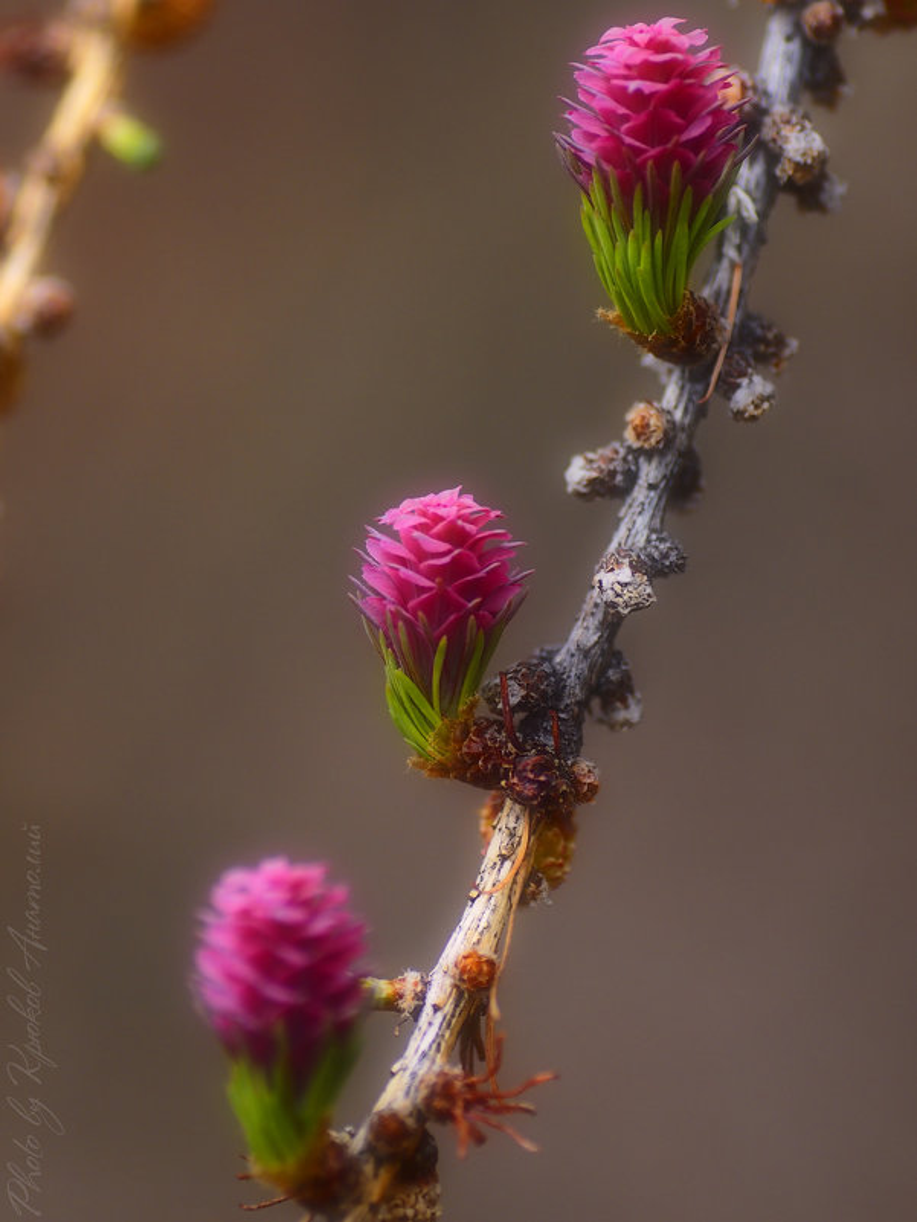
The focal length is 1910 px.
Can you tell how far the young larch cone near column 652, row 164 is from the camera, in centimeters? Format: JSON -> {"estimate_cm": 11.5}
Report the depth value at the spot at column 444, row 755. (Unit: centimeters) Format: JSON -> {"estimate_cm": 12.2}
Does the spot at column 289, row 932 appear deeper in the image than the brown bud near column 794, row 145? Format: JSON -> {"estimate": false}
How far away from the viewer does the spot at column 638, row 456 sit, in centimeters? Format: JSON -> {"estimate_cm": 12.8}
